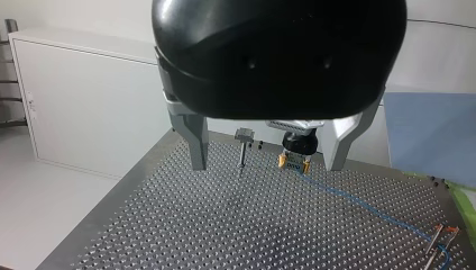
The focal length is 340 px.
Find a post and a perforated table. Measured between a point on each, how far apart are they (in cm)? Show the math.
Post: pixel (244, 147), depth ≈ 88.6 cm
Perforated table: pixel (213, 224), depth ≈ 70.5 cm
Difference across the image ≈ 16.9 cm
Depth difference = 88.6 − 70.5 = 18.1 cm
Total distance = √(difference across the image² + depth difference²) = √(16.9² + 18.1²) = 24.8 cm
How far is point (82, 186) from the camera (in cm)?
178.1
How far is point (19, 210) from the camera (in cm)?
157.5
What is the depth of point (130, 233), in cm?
65.7
